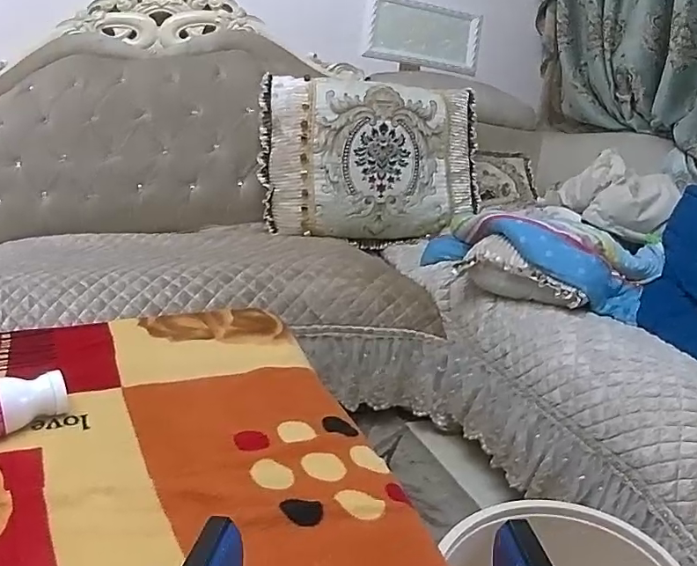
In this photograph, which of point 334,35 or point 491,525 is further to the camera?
point 334,35

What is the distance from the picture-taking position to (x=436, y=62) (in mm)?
2072

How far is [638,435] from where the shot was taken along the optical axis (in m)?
0.76

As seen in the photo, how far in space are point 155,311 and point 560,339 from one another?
84.0 cm

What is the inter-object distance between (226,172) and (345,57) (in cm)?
70.1

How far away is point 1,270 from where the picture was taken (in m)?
1.15

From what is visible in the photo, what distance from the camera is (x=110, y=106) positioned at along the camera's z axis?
4.918 feet

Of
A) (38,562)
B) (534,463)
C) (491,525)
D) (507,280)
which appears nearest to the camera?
(38,562)

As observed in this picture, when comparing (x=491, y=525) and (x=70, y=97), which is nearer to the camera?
(x=491, y=525)

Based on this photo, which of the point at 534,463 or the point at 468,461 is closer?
the point at 534,463

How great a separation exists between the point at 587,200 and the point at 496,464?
0.77 meters

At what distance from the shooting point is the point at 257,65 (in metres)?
1.67

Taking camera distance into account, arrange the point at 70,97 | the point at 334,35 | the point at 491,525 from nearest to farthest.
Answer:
the point at 491,525
the point at 70,97
the point at 334,35

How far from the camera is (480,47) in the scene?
211.0 centimetres

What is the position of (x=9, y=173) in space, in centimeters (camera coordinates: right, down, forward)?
(-103.9, -39.4, 143.3)

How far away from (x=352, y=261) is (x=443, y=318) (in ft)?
0.88

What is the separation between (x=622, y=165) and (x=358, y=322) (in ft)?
2.75

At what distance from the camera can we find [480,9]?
2053mm

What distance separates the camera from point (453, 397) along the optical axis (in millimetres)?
1296

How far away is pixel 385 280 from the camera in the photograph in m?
1.35

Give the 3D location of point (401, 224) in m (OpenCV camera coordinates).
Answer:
(0.164, -0.187, 1.691)

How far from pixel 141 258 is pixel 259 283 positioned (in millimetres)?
318

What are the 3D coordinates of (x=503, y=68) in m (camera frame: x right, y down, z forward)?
(0.648, -0.959, 2.170)
